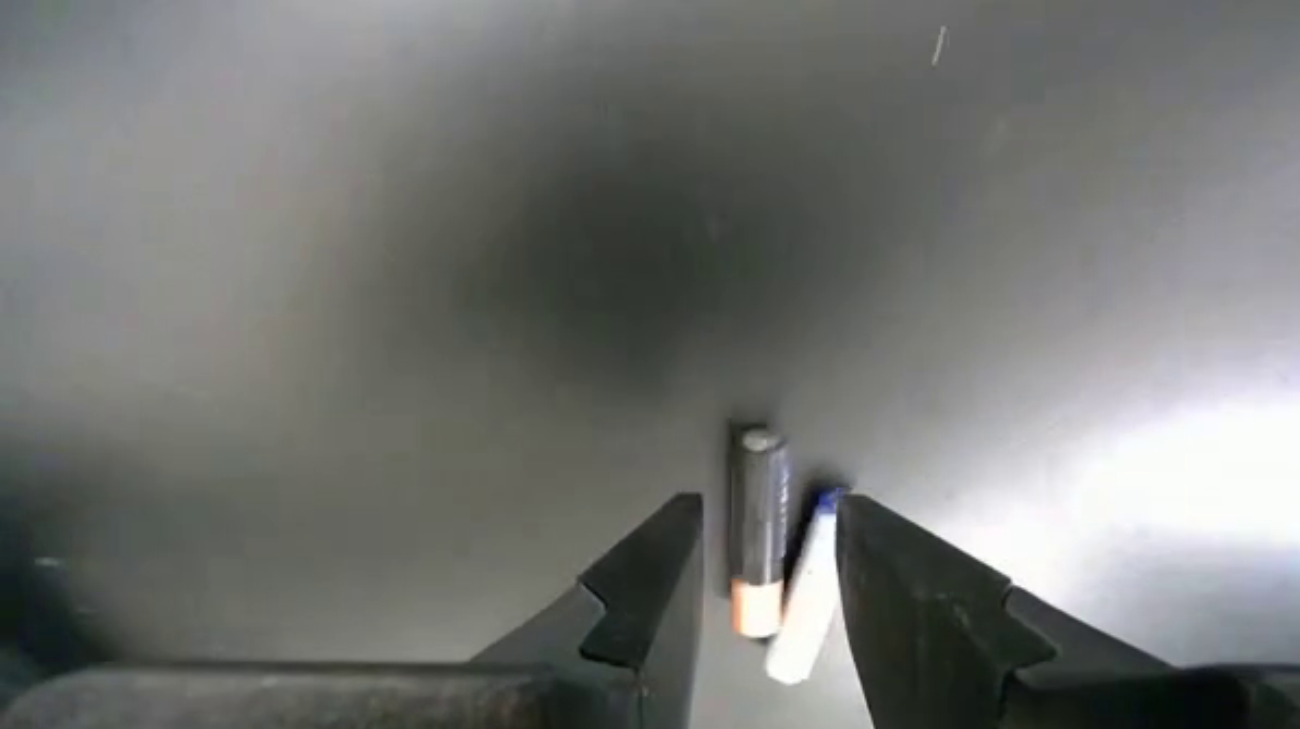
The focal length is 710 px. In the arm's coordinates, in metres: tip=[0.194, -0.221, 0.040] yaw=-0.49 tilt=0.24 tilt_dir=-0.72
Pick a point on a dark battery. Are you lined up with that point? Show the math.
Dark battery: pixel (758, 523)
Where the gripper would land: (708, 420)
Offset right in the picture ≈ 0.010 m
Offset up in the picture ≈ -0.022 m
Picture right, in the arm's axes = (cos(yaw), sin(yaw)) = (cos(-0.49), sin(-0.49)) = (0.882, -0.471)
Picture up, in the arm's axes = (-sin(yaw), cos(yaw)) = (0.471, 0.882)
Move = offset right × picture right + offset up × picture up = 0.010 × (0.882, -0.471) + (-0.022) × (0.471, 0.882) = (-0.002, -0.024) m
Target = tip + move = (0.194, -0.221) + (-0.002, -0.024) = (0.192, -0.245) m
Length of the move = √((-0.002)² + (-0.024)²) = 0.024 m
Lined up (within 0.02 m)? 0.024 ≥ 0.02, so no
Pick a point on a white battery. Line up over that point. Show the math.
White battery: pixel (804, 592)
Where the gripper would land: (708, 420)
Offset right in the picture ≈ 0.020 m
Offset up in the picture ≈ -0.042 m
Picture right, in the arm's axes = (cos(yaw), sin(yaw)) = (cos(-0.49), sin(-0.49)) = (0.882, -0.471)
Picture up, in the arm's axes = (-sin(yaw), cos(yaw)) = (0.471, 0.882)
Move = offset right × picture right + offset up × picture up = 0.020 × (0.882, -0.471) + (-0.042) × (0.471, 0.882) = (-0.002, -0.046) m
Target = tip + move = (0.194, -0.221) + (-0.002, -0.046) = (0.192, -0.267) m
Length of the move = √((-0.002)² + (-0.046)²) = 0.046 m
Already lined up (within 0.02 m)? 0.046 ≥ 0.02, so no
